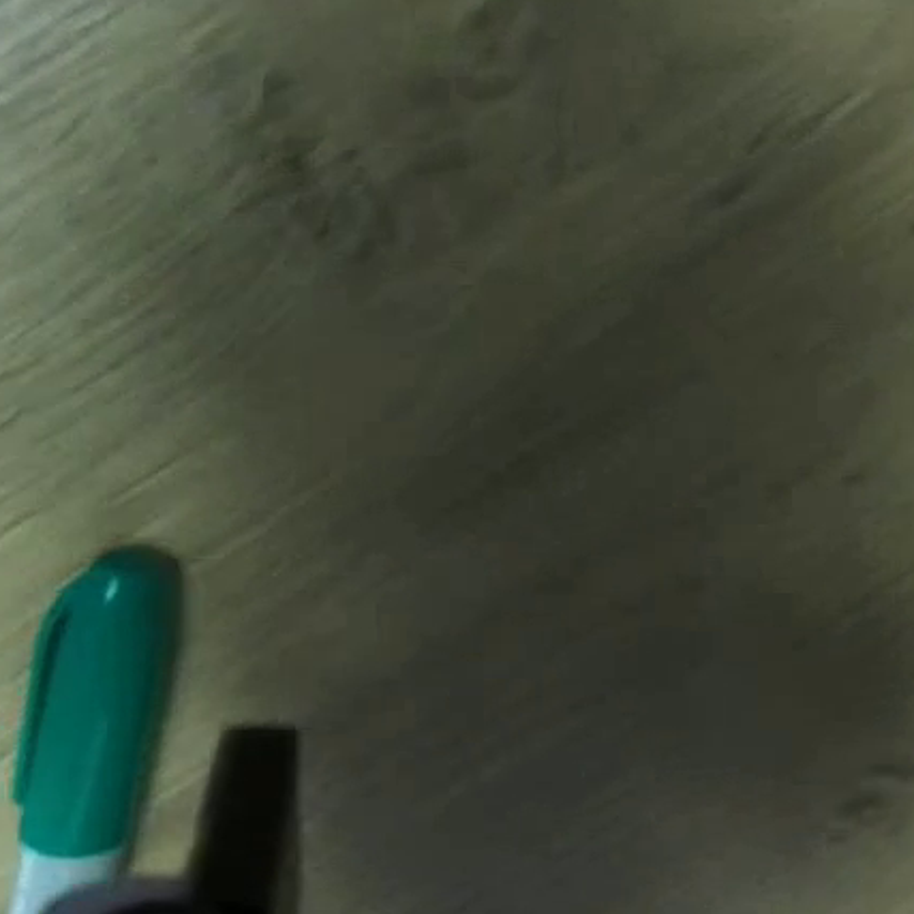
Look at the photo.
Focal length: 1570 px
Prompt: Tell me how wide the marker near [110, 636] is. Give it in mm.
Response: 23mm

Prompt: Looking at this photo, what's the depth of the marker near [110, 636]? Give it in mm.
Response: 259mm

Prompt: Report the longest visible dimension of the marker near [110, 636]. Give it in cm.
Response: 6.1cm

